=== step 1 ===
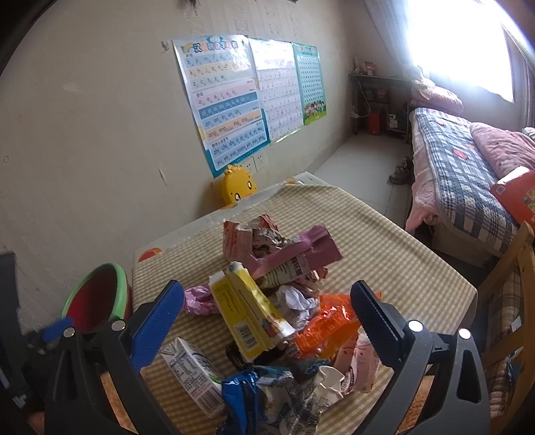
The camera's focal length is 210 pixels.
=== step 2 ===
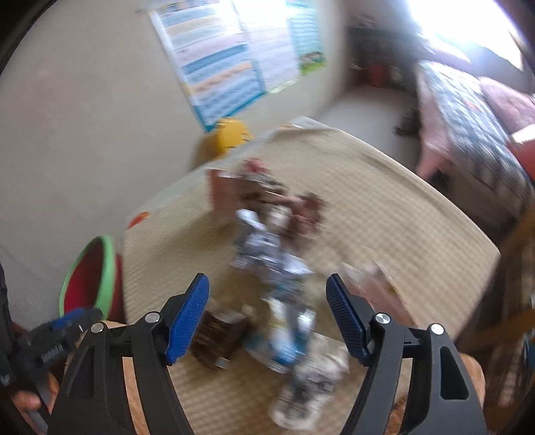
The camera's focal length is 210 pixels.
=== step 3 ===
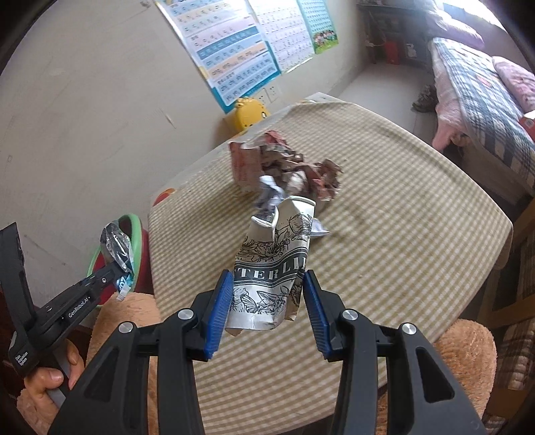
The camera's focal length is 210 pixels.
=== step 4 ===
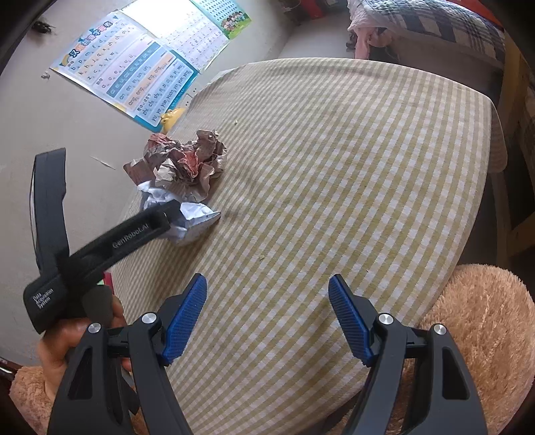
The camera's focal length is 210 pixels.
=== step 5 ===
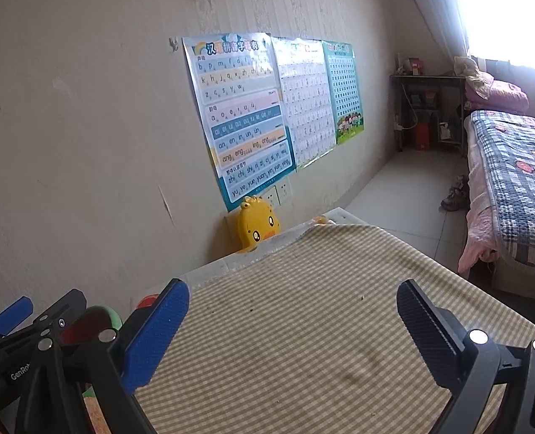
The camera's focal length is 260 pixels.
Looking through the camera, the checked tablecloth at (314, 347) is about 12.6 inches away.
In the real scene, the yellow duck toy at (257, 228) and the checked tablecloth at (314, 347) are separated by 22.7 inches, point to point.
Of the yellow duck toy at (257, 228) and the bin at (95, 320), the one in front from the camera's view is the bin.
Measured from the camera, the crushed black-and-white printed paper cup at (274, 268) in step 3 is 4.9 inches away.
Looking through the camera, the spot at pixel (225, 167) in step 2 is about 16.5 inches away.
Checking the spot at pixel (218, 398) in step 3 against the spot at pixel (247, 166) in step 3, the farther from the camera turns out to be the spot at pixel (247, 166) in step 3.
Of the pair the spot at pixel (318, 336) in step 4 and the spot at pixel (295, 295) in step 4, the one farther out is the spot at pixel (295, 295) in step 4.
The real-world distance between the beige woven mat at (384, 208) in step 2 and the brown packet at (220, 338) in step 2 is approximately 10.9 inches.
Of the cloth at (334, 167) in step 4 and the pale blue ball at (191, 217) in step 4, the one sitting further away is the pale blue ball.
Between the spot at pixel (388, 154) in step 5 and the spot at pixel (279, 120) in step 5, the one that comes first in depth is the spot at pixel (279, 120) in step 5.
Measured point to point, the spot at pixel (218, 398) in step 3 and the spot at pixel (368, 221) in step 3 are 11.8 inches apart.
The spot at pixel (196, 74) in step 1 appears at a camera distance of 22.3 inches.
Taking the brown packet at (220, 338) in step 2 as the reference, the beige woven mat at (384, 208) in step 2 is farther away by 2.6 inches.
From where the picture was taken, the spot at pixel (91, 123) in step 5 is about 19.2 inches away.
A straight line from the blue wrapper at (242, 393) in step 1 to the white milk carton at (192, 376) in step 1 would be 2.7 inches long.
